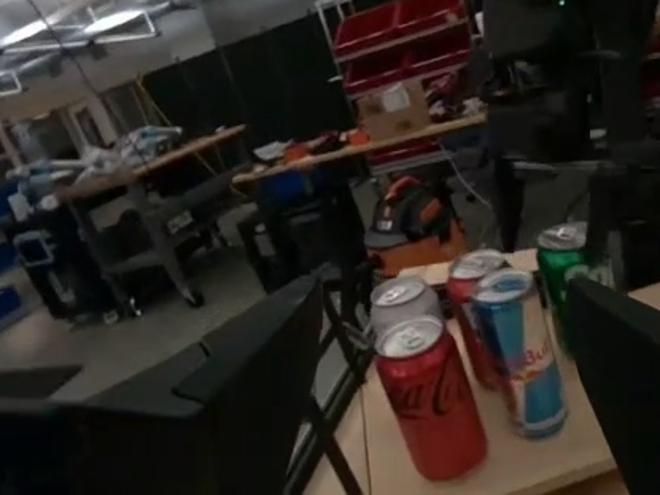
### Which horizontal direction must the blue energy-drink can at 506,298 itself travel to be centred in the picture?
left

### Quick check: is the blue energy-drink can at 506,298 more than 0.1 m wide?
no

